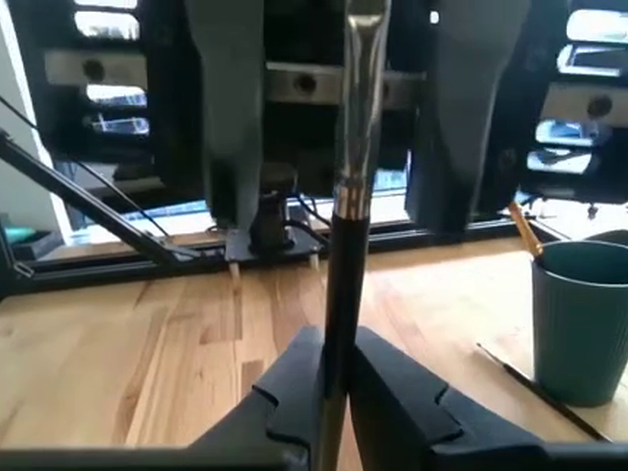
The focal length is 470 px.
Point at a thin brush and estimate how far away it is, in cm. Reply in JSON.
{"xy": [354, 131], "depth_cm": 8.0}
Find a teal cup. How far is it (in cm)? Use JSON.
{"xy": [585, 314], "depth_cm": 31.5}
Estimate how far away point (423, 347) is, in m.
0.437
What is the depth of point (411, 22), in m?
0.128
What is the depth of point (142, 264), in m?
0.646
